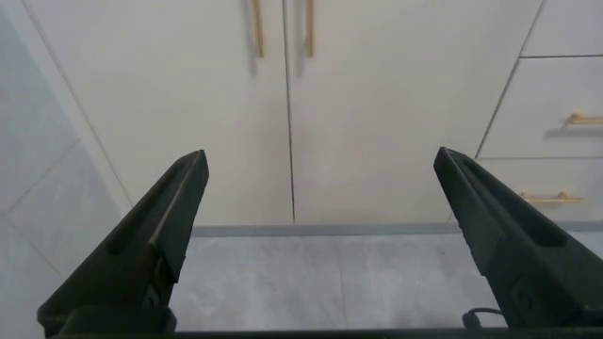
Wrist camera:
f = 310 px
spatial distance the surface at (35, 198) to the cabinet at pixel (377, 113) ... 0.635 m.
the cabinet at pixel (377, 113) camera distance ... 0.600 m.
the surface at (570, 56) range from camera ... 0.533 m.
the surface at (352, 84) depth estimate ... 0.560 m.
